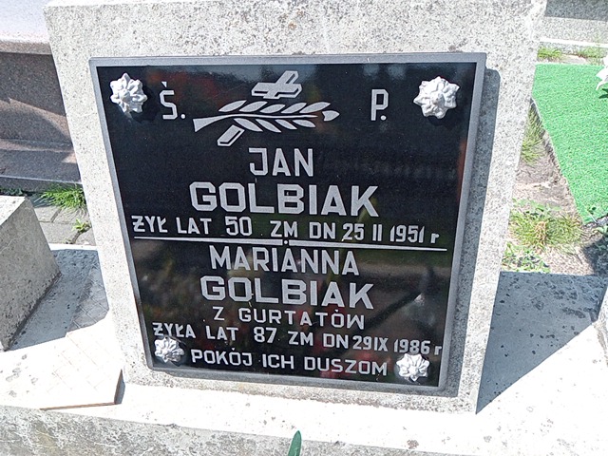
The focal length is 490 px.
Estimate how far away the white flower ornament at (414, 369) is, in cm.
74.4
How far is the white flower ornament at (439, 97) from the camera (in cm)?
57.7
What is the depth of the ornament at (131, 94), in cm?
62.0
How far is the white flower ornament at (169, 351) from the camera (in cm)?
78.7
